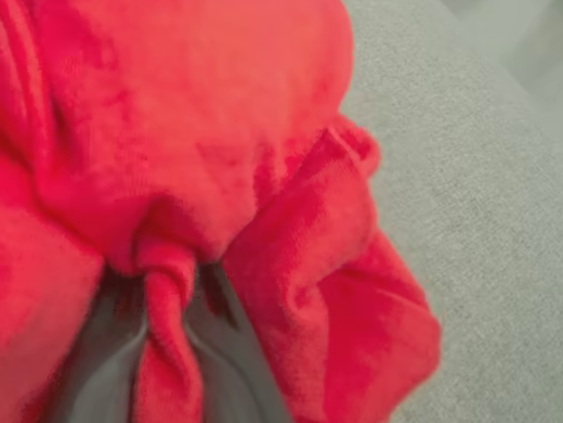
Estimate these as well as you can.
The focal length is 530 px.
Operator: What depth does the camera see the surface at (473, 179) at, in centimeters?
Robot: 33.6 centimeters
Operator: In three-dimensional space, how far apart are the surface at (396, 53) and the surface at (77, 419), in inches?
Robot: 13.9 inches
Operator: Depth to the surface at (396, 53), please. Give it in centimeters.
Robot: 37.7 centimeters
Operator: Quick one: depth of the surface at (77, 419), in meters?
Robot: 0.063 meters
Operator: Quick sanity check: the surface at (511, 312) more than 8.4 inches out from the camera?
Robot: yes
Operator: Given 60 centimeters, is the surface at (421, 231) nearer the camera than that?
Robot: yes
